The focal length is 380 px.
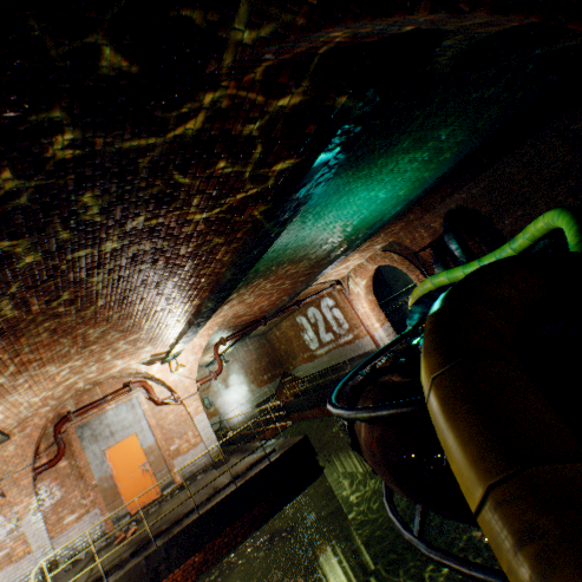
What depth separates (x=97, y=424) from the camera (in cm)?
1212

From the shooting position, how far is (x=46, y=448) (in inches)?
447

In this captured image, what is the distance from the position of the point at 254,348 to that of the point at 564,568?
85.3 feet

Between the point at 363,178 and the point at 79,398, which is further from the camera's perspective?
the point at 79,398

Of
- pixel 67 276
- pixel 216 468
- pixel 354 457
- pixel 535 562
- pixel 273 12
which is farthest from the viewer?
pixel 354 457

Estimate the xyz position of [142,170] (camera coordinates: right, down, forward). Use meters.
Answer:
(-1.41, -1.14, 3.42)

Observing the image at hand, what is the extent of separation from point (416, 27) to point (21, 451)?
522 inches

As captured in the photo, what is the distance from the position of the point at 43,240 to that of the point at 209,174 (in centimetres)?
179

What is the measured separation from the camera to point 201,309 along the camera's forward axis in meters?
8.26

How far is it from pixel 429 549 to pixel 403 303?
60.9 ft

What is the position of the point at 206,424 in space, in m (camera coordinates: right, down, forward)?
(-3.04, 4.70, 13.55)

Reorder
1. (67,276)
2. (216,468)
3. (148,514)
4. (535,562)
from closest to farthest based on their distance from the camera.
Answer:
(535,562)
(67,276)
(148,514)
(216,468)

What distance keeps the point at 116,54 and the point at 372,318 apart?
17.4 metres

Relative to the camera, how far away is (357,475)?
19.9 meters

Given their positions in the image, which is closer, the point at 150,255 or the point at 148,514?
the point at 150,255

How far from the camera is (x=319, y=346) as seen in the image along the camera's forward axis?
74.5ft

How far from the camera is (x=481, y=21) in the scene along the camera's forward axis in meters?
2.88

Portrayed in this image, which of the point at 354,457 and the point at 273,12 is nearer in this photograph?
the point at 273,12

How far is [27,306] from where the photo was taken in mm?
4592

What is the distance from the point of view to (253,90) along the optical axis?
121 inches

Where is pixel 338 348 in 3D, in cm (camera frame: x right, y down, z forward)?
(257, 314, 2142)

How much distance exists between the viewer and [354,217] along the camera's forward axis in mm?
9399

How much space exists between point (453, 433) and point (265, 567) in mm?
11881
